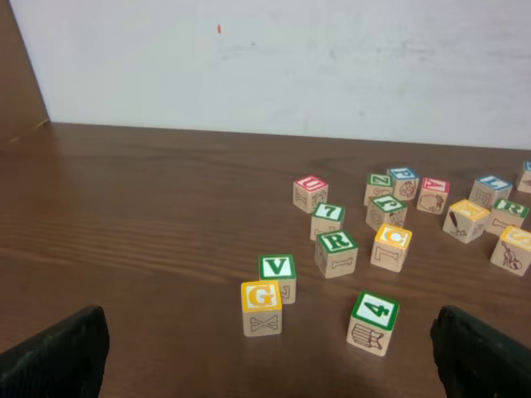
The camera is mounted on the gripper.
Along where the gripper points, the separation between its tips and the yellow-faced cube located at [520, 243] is 20.6 cm.
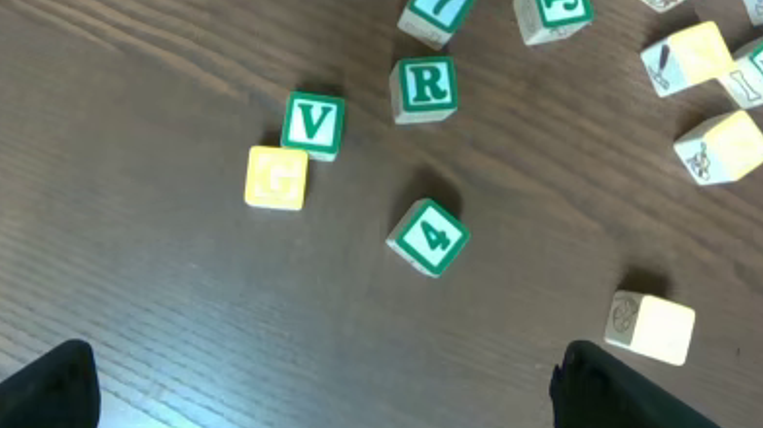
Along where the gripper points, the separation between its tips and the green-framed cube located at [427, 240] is 20.5 cm.
